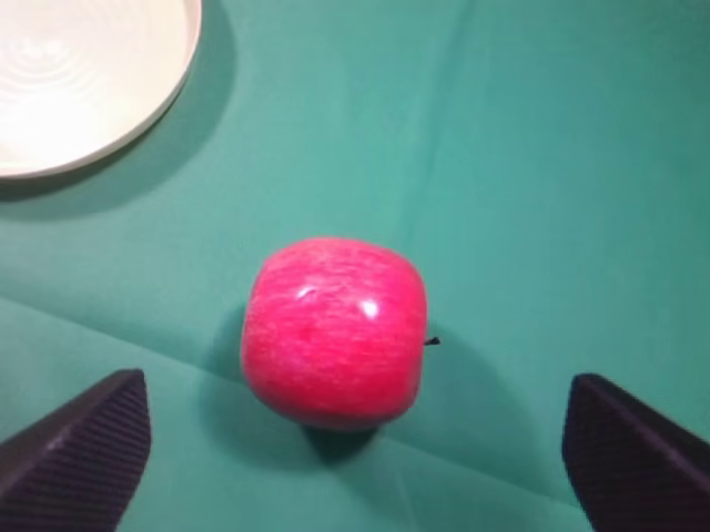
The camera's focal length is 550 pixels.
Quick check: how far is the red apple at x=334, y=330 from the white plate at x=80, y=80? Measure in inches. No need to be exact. Somewhere around 8 inches.
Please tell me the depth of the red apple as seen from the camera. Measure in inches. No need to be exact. It's roughly 7 inches from the lens.
